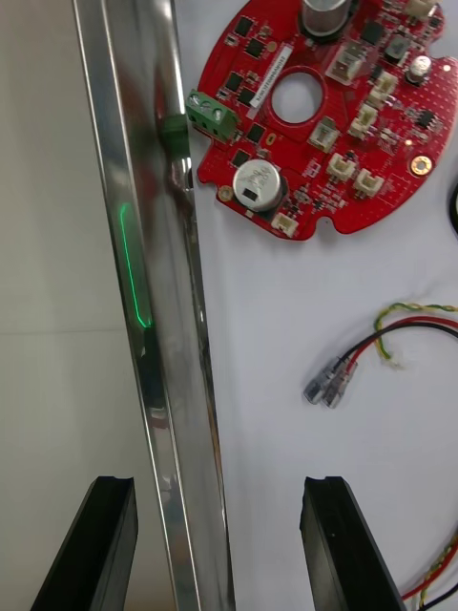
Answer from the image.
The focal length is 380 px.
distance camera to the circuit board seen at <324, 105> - 5.2 inches
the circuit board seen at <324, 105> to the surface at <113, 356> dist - 5.2 inches
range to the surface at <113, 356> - 6.7 inches
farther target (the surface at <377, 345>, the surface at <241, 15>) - the surface at <377, 345>
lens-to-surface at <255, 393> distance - 6.5 inches
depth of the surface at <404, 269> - 5.9 inches
